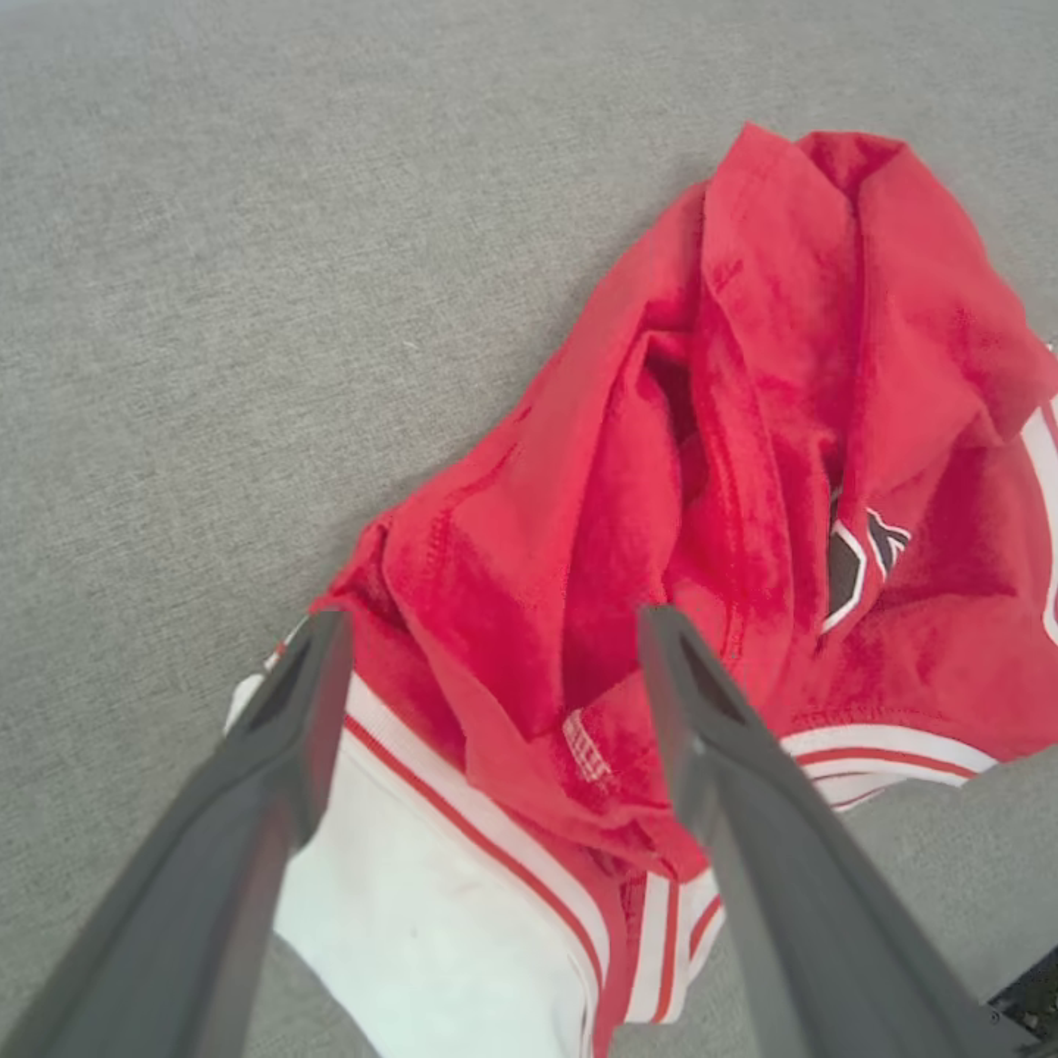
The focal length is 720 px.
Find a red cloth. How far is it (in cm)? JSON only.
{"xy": [785, 394], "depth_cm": 22.4}
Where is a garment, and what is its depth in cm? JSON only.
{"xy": [805, 453], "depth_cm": 21.7}
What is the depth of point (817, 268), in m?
0.241
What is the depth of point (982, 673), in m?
0.241
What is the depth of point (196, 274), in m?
0.244
